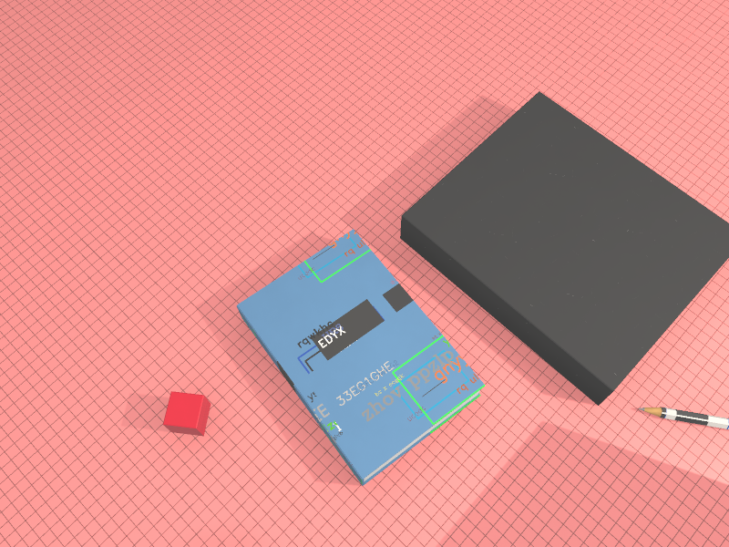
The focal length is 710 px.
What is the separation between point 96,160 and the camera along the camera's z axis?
73.0cm

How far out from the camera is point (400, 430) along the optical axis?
0.574 m

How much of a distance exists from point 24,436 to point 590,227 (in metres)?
0.526

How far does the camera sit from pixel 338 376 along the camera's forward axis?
595 millimetres

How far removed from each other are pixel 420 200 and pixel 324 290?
0.121m

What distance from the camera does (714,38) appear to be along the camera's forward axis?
78.6 cm

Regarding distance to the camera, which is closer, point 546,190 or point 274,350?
point 274,350

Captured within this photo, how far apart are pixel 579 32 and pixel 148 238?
51.7cm

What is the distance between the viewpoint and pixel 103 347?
2.103 ft

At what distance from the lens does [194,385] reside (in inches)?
24.59

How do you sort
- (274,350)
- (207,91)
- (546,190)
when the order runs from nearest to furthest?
(274,350), (546,190), (207,91)

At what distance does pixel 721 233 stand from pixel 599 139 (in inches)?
5.48

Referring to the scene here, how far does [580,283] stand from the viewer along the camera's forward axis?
0.611 m

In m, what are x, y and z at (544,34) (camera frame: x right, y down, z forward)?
(0.201, -0.267, 0.793)

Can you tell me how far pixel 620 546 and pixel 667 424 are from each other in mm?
111

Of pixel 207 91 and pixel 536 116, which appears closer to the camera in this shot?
pixel 536 116

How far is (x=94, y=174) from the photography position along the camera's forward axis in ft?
2.370

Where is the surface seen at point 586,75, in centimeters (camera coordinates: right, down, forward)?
(24.0, -21.4, 76.7)

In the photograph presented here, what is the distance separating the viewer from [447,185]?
0.657 metres

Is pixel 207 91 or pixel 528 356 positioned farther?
pixel 207 91

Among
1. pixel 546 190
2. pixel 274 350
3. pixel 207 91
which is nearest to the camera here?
pixel 274 350

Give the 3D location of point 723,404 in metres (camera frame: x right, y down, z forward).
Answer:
(0.307, 0.112, 0.609)

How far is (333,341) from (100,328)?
0.218m
